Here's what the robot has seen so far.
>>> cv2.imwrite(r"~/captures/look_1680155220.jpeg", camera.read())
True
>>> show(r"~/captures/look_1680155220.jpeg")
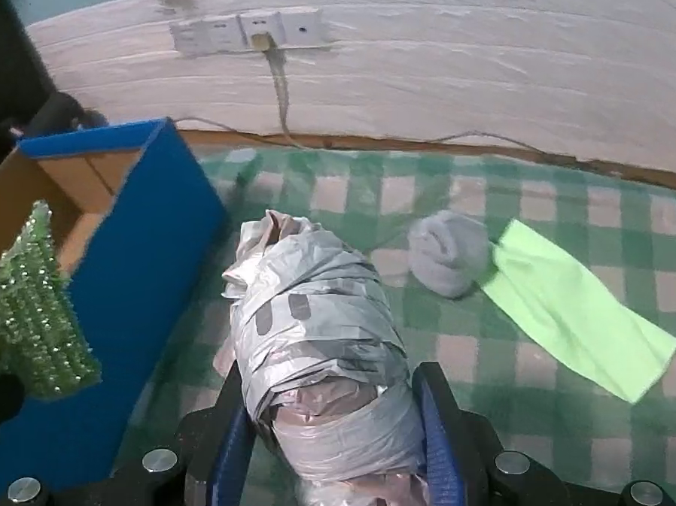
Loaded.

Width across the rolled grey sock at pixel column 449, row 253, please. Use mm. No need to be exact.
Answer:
about 61 millimetres
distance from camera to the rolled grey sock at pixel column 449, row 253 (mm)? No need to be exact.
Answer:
about 317 millimetres
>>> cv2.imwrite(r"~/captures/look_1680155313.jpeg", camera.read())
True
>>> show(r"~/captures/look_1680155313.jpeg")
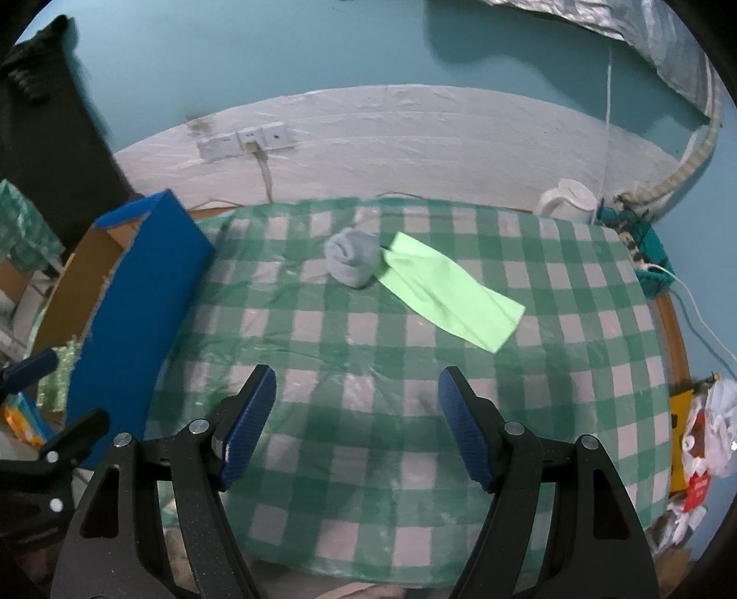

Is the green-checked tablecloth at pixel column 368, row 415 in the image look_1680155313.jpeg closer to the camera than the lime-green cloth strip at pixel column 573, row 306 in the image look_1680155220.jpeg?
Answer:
yes
